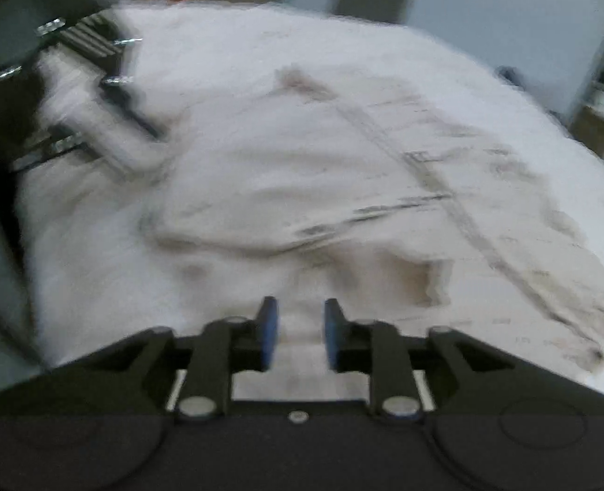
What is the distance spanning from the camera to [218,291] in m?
0.224

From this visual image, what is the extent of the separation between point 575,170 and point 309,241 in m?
0.949

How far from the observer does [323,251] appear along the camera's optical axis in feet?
0.898

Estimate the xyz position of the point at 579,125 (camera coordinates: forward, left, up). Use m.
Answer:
(1.618, -1.800, 0.755)

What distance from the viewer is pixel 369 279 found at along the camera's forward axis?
0.267 metres

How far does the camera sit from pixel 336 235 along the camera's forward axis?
28.9 cm

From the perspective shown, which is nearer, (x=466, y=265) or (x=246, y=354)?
(x=246, y=354)

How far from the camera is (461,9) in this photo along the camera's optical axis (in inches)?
81.56

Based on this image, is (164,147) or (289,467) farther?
(164,147)

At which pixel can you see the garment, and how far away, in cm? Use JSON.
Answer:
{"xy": [338, 180], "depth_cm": 34.2}

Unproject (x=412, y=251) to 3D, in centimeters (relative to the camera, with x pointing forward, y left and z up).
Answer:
(30.0, -9.8, -0.6)

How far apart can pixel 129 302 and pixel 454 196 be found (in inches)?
14.59

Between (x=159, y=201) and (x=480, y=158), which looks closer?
(x=159, y=201)

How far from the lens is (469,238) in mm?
347

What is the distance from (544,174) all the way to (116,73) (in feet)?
2.614

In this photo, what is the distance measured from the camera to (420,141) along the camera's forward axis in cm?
48.3

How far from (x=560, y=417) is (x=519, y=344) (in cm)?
26.3

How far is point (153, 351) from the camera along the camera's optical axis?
7.8 centimetres
